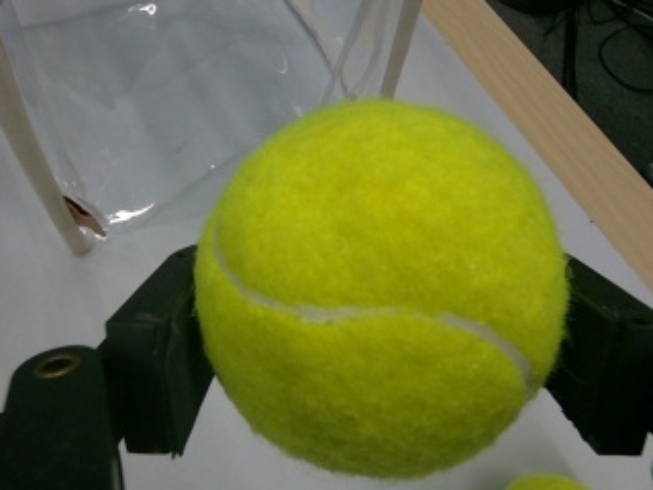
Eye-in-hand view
distance camera the spot at pixel (x=592, y=23)
(in centimeters)
Answer:
roughly 149 cm
how far away is the spot at pixel (x=92, y=111) from the camera in this shot
(in centimeters)
Answer:
roughly 32 cm
Depth to the spot at pixel (x=564, y=76), please. (in centimeters)
Answer:
roughly 136 cm
In this picture, how far from the camera is the spot at pixel (x=198, y=21)? (in centimeters)
Answer:
roughly 37 cm
Measure the spot at pixel (x=592, y=23) to the spot at pixel (x=643, y=68), straight line. (in centimeters)
Answer:
roughly 23 cm
Which of these two is further from the camera: the spot at pixel (x=66, y=374), the spot at pixel (x=643, y=68)?
Answer:
the spot at pixel (x=643, y=68)
Given 250 cm, is the spot at pixel (x=603, y=94) nearer the camera than that?
Answer:
yes
